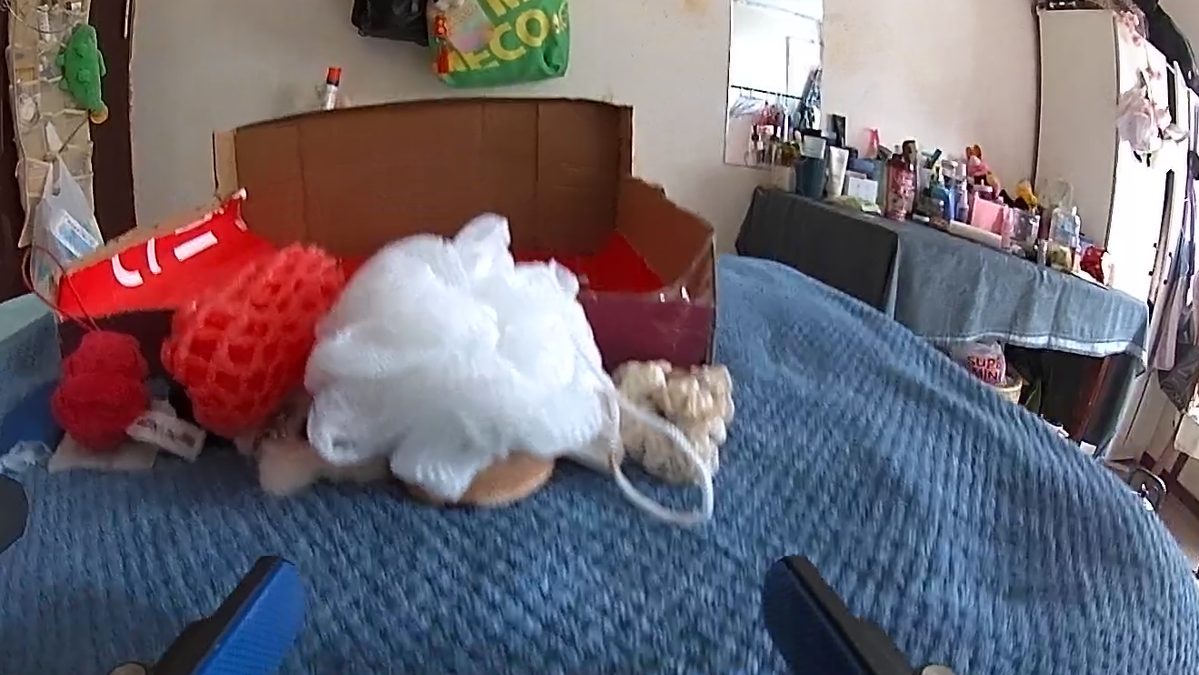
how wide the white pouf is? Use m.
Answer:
0.085 metres
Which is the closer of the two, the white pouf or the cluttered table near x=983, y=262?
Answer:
the white pouf
